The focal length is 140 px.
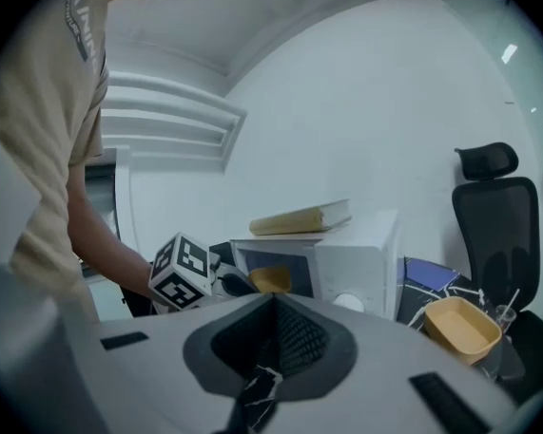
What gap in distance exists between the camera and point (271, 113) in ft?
3.165

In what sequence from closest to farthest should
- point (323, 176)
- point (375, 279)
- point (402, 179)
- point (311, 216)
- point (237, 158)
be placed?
1. point (375, 279)
2. point (311, 216)
3. point (402, 179)
4. point (323, 176)
5. point (237, 158)

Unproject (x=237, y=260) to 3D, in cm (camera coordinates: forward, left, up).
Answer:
(44.5, 11.1, -14.1)

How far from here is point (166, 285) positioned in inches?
5.83

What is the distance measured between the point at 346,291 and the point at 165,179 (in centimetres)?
143.1

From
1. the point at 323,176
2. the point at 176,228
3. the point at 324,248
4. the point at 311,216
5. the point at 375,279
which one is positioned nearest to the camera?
the point at 375,279

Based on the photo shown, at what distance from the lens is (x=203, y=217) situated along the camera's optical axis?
50.04 inches

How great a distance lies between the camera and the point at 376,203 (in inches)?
24.00

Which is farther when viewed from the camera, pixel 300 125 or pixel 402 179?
pixel 300 125

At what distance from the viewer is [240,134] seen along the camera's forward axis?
1.240m

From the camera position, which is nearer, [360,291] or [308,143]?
[360,291]

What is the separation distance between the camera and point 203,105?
1.047 metres

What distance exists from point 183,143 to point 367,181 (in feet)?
5.116

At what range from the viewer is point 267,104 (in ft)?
3.207

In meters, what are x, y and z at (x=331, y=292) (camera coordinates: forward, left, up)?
(0.161, -0.076, -0.097)

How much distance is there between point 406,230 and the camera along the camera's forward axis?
521 millimetres

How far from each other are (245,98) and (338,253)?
62.11 inches

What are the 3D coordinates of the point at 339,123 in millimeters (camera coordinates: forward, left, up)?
(670, -368, 519)

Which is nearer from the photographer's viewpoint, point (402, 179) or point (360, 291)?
point (360, 291)

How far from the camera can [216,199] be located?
139.0 cm

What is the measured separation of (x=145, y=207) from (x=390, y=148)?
1636 mm

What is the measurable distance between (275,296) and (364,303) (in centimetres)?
11.0

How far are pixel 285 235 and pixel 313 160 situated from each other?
0.668 metres
